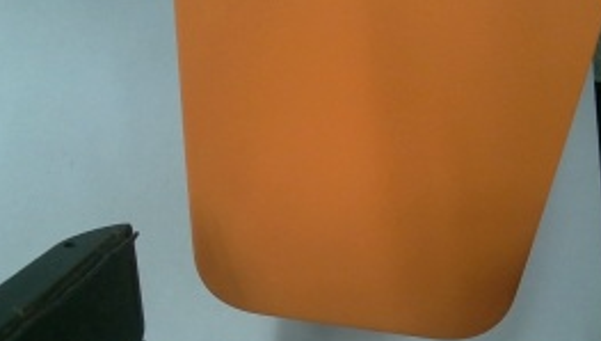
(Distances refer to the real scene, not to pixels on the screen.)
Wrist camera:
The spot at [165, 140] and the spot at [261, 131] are 111 mm apart.
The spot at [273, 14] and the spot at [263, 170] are 30 mm apart.
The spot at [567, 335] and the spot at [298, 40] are 128 mm apart.
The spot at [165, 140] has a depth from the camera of 198 mm.
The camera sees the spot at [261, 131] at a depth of 97 mm.
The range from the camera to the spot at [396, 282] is 106 mm.
